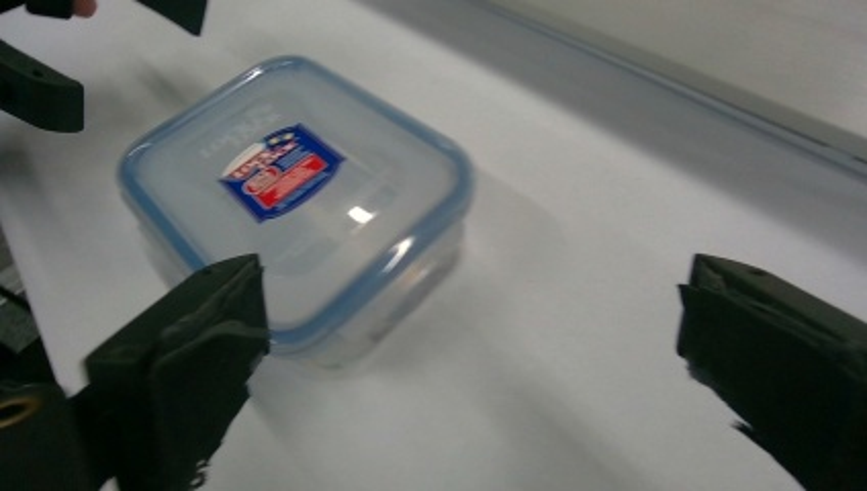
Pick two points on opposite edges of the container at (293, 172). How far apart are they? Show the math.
True size ≈ 12.3 cm
Edge pixels: (188, 109), (424, 295)
Size in pixels = √((424 − 188)² + (295 − 109)²) = 300 px
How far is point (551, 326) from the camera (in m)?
0.168
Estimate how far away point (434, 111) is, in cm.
23.9
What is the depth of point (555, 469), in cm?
14.2
